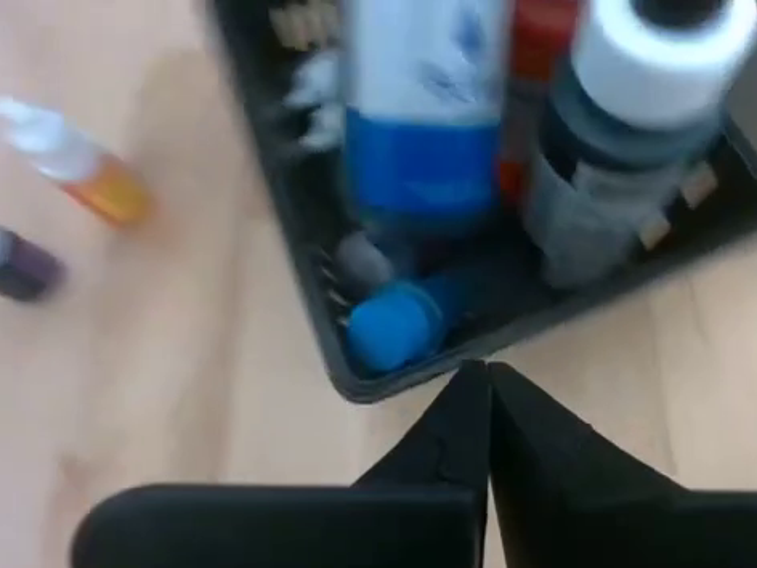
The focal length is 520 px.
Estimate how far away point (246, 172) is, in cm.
18.9
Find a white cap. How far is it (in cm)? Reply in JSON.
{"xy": [653, 71], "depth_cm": 8.2}
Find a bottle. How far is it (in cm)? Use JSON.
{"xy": [72, 161], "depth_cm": 15.3}
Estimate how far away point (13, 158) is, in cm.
19.2
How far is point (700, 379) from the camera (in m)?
0.162
